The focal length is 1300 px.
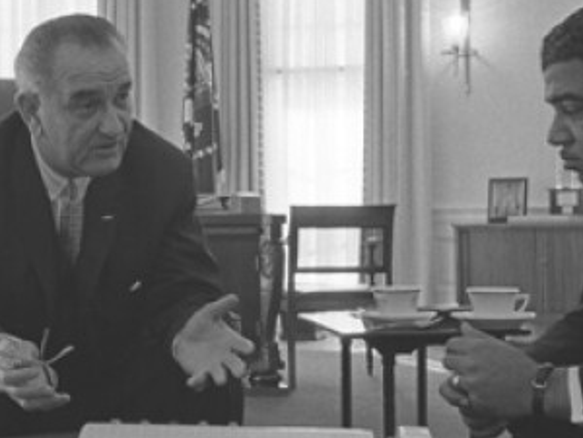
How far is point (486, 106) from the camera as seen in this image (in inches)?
304

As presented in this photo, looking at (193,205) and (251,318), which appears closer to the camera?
(193,205)

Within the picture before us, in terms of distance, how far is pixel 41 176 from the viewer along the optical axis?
265 centimetres

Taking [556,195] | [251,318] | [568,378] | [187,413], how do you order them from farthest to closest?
[556,195], [251,318], [187,413], [568,378]

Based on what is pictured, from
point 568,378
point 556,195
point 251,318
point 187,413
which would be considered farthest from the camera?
point 556,195

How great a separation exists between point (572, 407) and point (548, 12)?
575cm

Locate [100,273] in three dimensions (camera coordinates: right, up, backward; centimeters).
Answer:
(-38, -11, -260)

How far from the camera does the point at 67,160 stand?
8.51 feet

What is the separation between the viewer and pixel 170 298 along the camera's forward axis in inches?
104

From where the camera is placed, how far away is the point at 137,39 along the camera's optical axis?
810 centimetres

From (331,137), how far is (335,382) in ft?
7.34

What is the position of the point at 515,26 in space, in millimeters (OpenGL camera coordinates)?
(1259, 1095, -7605)

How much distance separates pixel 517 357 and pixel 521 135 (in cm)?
560

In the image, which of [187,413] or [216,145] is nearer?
[187,413]

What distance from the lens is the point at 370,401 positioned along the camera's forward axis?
5.53 meters

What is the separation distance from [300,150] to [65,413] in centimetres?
573

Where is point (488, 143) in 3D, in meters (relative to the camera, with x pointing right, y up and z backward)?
(1.12, 0.44, -7.70)

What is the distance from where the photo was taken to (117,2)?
8073mm

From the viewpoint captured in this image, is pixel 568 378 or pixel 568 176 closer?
pixel 568 378

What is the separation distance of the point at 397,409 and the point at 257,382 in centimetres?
89

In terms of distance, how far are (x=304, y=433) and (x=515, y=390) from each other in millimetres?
543

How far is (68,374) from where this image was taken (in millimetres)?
2578

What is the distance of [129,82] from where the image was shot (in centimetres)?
261
